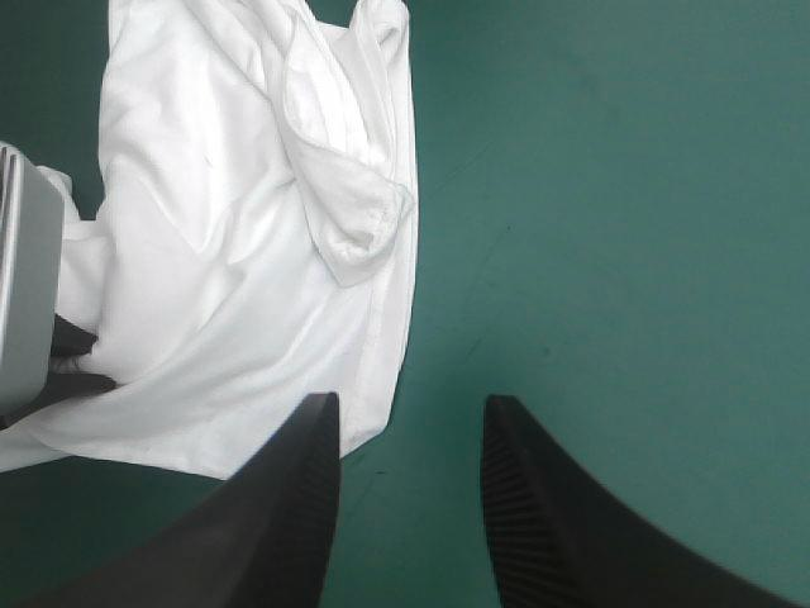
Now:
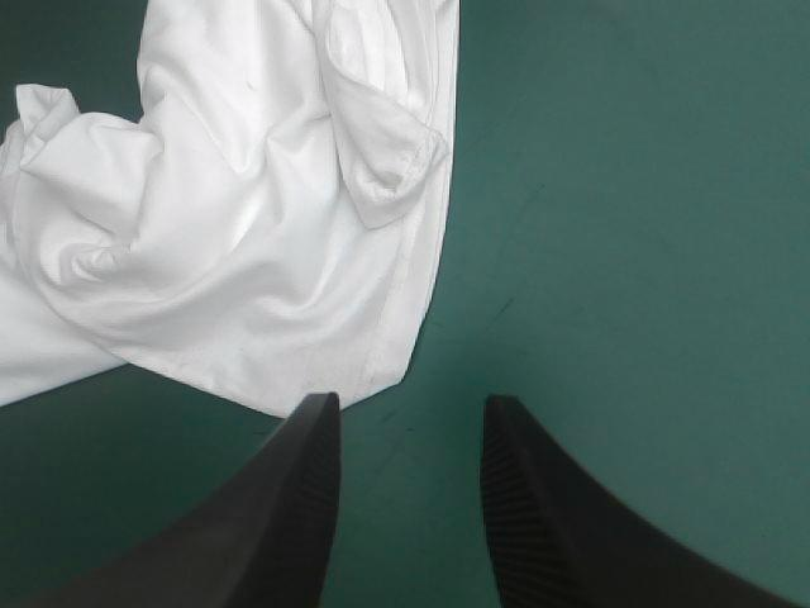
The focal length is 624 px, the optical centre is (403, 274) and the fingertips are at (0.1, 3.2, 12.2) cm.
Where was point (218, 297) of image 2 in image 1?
[186, 376]
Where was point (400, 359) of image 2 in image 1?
[380, 416]
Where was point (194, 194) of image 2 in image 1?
[155, 277]
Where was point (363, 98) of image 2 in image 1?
[326, 160]
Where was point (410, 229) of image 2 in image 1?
[382, 283]
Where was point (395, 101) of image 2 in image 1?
[357, 160]
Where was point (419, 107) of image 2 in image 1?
[381, 162]
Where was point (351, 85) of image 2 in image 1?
[313, 149]
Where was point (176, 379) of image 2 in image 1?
[143, 464]
